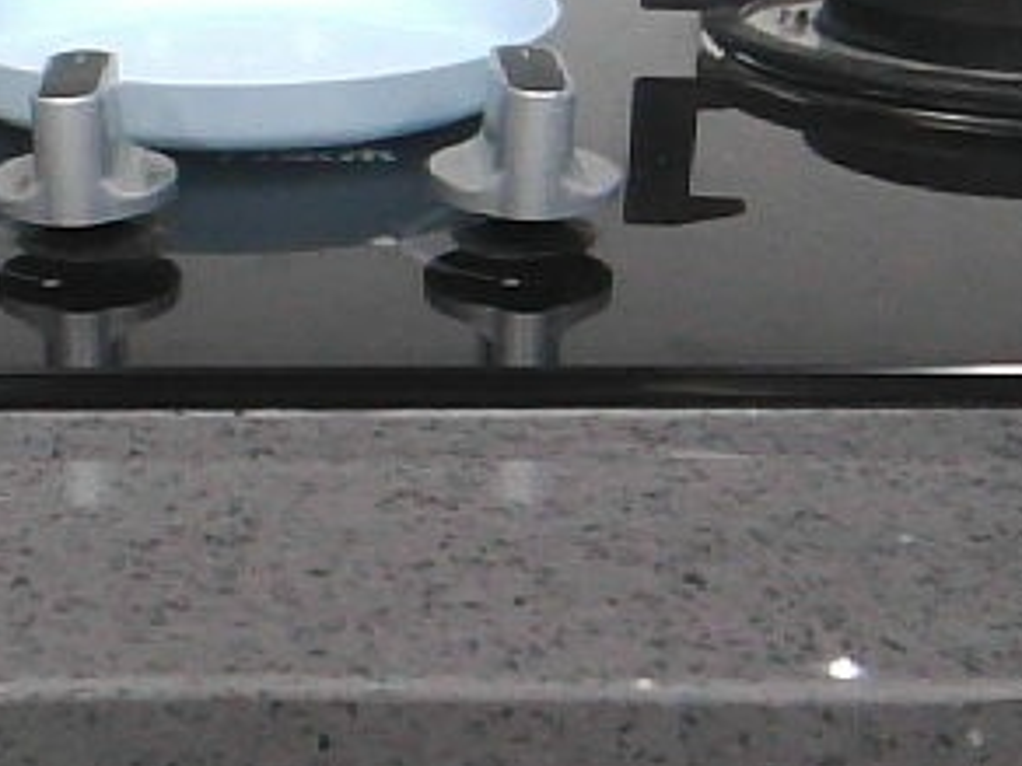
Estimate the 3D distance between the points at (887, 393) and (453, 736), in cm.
12.6
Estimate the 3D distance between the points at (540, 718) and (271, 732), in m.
0.036
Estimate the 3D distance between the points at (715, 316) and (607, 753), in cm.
64.3
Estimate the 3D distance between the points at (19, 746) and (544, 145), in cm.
17.1
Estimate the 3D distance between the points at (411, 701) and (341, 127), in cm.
22.1
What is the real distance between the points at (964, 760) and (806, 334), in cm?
64.3
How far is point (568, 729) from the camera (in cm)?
23.3
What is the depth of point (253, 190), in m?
0.427
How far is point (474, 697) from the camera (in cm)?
23.2
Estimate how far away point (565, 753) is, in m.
0.235
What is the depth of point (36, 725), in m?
0.234
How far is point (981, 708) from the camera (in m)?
0.233
